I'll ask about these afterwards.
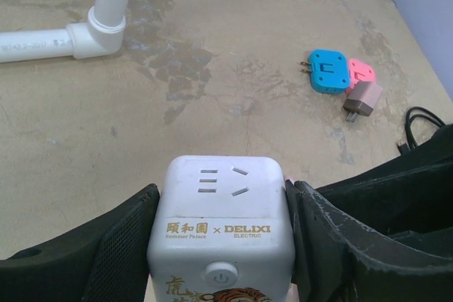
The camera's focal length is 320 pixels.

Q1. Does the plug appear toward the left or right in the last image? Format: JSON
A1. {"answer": "right"}

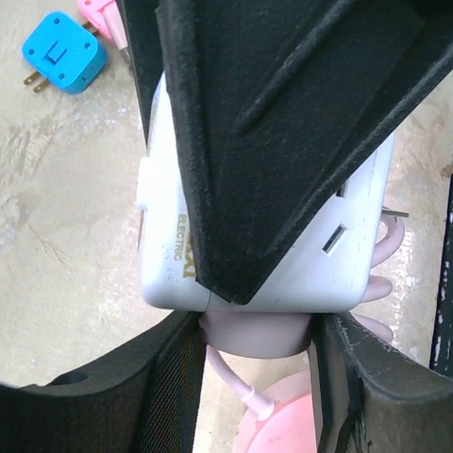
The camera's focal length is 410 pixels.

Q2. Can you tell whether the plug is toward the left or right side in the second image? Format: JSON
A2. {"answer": "left"}

